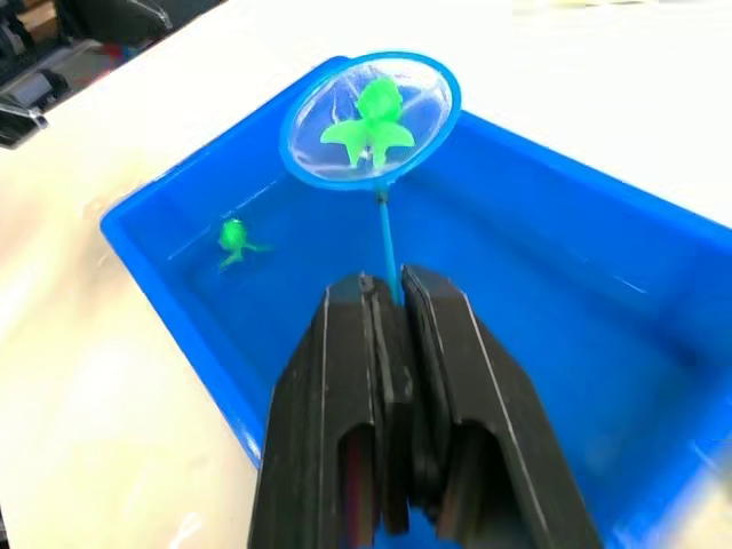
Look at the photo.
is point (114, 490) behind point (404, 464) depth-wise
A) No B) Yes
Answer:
B) Yes
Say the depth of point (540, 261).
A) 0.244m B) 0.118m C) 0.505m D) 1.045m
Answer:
A) 0.244m
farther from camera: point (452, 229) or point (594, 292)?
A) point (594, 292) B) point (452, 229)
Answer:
B) point (452, 229)
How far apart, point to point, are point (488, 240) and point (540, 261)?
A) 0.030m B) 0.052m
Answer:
A) 0.030m
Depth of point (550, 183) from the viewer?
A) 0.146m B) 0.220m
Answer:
B) 0.220m
